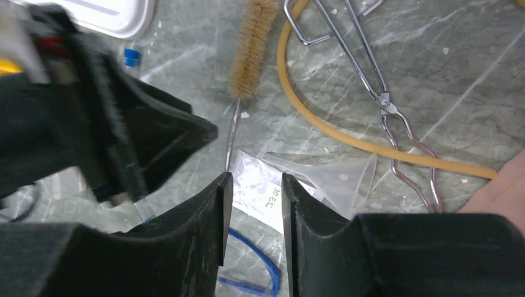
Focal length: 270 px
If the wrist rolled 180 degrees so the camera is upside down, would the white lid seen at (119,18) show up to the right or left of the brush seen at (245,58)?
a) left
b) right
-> b
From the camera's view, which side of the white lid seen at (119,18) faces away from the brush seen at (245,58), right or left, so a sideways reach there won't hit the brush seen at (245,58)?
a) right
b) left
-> b
